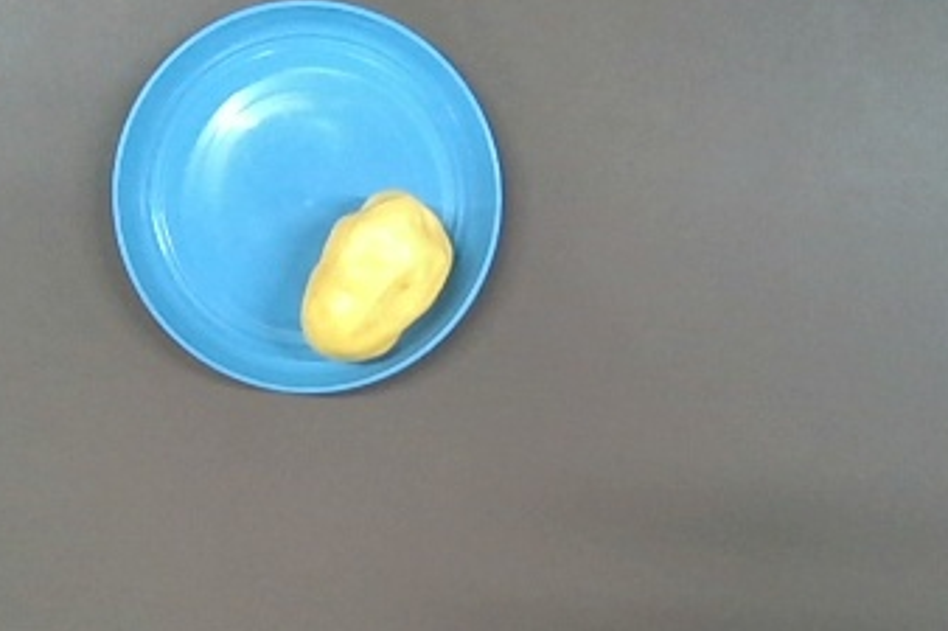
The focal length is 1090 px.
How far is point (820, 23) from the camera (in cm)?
56.4
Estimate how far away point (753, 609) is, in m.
0.61
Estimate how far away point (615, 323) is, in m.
0.59
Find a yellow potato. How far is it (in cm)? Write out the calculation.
Position in the image: (385, 259)
Edges: (337, 358), (416, 200)
Size in the image = √((416 - 337)² + (358 - 200)²) = 177 px
Real size ≈ 8.8 cm
Depth = focal length · real size / size in the image = 1090 · 8.8 / 177 = 54.2 cm
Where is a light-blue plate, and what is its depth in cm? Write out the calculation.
Position in the image: (298, 107)
Edges: (307, 1), (307, 391)
Size in the image = 391 - 1 = 390 px
Real size ≈ 20.0 cm
Depth = focal length · real size / size in the image = 1090 · 20.0 / 390 = 55.9 cm
